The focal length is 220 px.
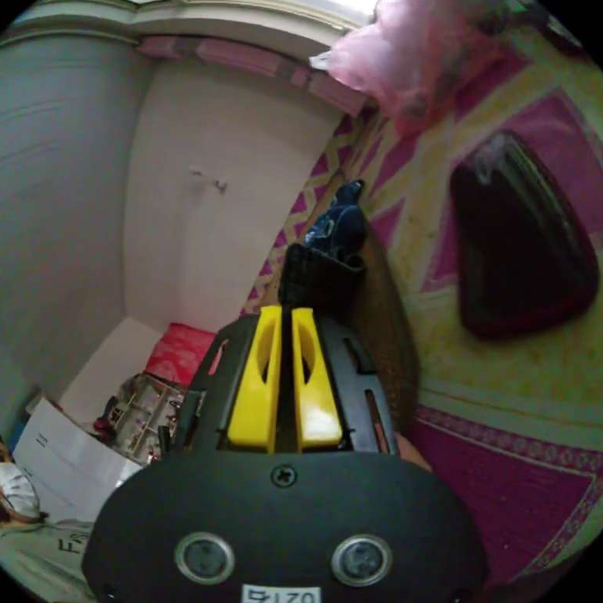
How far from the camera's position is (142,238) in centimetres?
218.4

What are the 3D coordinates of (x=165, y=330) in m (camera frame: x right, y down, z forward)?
(-2.236, 0.471, 3.163)

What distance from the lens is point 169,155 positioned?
63.08 inches

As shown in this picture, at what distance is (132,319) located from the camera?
3039mm

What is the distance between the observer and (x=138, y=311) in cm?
296.6

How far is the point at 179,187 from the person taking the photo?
180.5cm

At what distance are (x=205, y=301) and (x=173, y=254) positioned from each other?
0.745 m

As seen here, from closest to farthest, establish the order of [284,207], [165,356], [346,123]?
1. [346,123]
2. [284,207]
3. [165,356]

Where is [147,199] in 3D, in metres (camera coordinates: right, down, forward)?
(-1.658, -1.133, 1.880)

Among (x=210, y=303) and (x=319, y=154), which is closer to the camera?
(x=319, y=154)

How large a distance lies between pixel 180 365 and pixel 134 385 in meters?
0.788

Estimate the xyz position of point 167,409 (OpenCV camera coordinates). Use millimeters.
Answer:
(-1850, 1507, 2476)

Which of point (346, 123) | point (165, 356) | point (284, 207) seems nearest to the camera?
point (346, 123)

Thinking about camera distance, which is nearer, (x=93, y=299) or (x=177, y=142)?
(x=177, y=142)

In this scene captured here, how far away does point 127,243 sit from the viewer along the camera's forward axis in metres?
2.229

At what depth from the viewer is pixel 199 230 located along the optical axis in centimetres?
208.7

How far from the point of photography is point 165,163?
1648 mm

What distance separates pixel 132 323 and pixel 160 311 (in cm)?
73.6

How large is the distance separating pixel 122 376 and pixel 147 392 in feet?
1.562

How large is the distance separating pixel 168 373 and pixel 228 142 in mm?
2807

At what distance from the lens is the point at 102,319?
2414mm

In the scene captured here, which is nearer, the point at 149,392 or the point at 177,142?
the point at 177,142

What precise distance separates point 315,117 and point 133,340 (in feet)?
12.336
